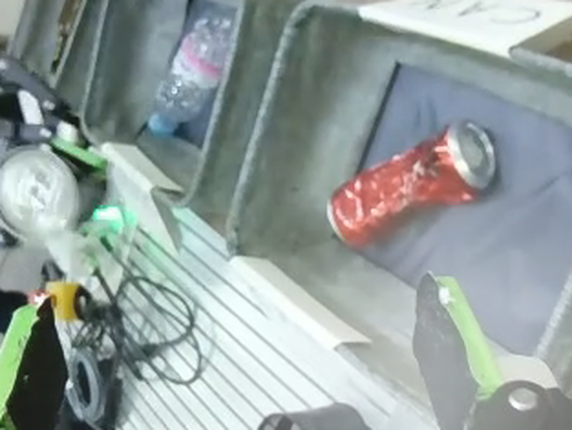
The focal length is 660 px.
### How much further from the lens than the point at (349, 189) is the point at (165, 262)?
The gap is 49 centimetres.

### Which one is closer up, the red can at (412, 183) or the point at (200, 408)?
It looks like the red can at (412, 183) is nearer.

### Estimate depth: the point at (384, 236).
Close to 54 centimetres.

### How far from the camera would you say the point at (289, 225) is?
58 centimetres, roughly.

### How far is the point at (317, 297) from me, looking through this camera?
Approximately 54 centimetres.

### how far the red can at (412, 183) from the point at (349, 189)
6 centimetres or so.

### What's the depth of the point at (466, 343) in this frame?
Close to 12 centimetres.

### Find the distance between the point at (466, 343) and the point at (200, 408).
roughly 87 centimetres

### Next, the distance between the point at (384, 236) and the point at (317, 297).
Roughly 7 centimetres in a straight line.

